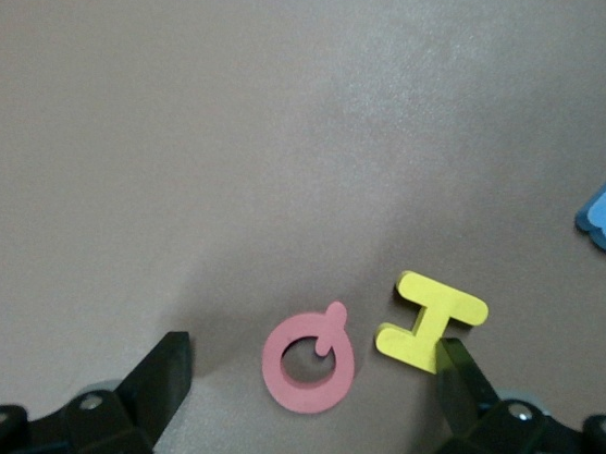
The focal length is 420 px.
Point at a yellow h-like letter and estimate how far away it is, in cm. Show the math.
Pixel: (442, 302)
Edges: (414, 366), (446, 287)
Apparent size = sqrt((446 - 414)^2 + (366 - 287)^2) = 85 px
Actual size: about 2.9 cm
Distance = focal length * actual size / apparent size = 420 * 2.9 / 85 = 14.3 cm
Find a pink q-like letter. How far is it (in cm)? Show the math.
Pixel: (307, 399)
Edges: (300, 314), (316, 413)
Apparent size = sqrt((316 - 300)^2 + (413 - 314)^2) = 100 px
Actual size: about 3.3 cm
Distance = focal length * actual size / apparent size = 420 * 3.3 / 100 = 13.9 cm
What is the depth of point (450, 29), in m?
0.17
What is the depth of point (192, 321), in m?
0.15
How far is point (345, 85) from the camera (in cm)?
16.8
